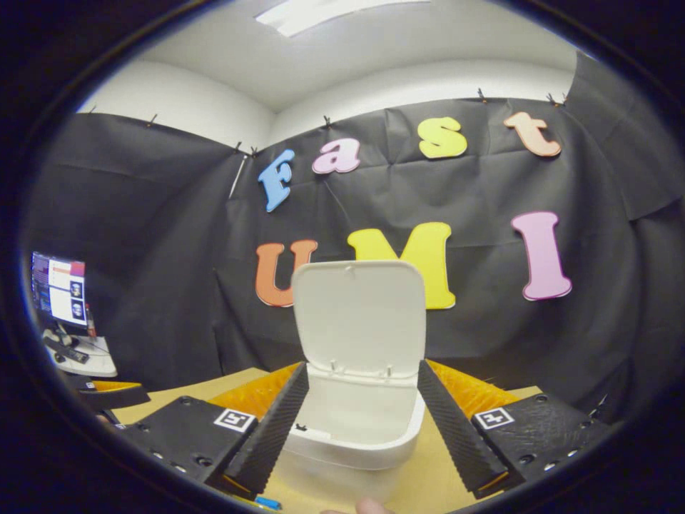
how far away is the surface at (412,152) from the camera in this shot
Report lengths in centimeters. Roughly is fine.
The camera is 76 cm from the surface at (412,152).

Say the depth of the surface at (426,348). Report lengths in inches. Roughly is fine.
Somewhere near 24 in.

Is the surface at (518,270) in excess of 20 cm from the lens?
yes

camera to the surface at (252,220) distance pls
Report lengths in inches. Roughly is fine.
About 42 in.

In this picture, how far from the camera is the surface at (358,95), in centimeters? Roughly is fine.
142 cm.

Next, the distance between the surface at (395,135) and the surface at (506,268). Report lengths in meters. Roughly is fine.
That's roughly 0.72 m.

